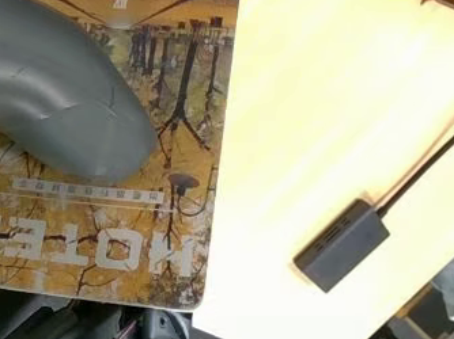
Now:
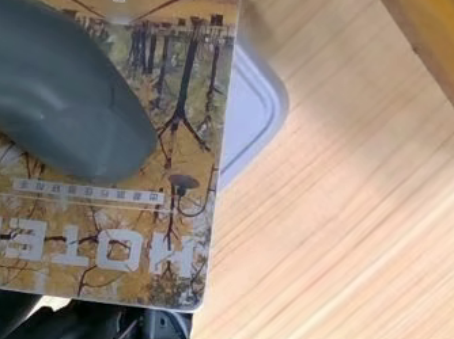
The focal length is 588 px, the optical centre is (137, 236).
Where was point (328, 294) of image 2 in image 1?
hidden
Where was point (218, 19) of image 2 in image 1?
moved
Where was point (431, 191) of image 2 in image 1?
out of view
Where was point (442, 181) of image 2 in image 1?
out of view
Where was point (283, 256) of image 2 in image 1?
hidden
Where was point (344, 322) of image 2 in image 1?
hidden
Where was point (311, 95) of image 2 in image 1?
out of view
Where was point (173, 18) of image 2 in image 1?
moved
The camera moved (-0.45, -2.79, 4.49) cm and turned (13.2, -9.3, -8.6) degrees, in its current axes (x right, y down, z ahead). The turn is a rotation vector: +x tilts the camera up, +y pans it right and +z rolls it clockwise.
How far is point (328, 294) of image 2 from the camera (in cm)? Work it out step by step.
Same point in image 1: hidden, so can't triangulate
Depth ≈ 24.6 cm
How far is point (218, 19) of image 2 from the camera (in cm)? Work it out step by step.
Same point in image 1: it moved, so can't triangulate
Depth ≈ 12.5 cm
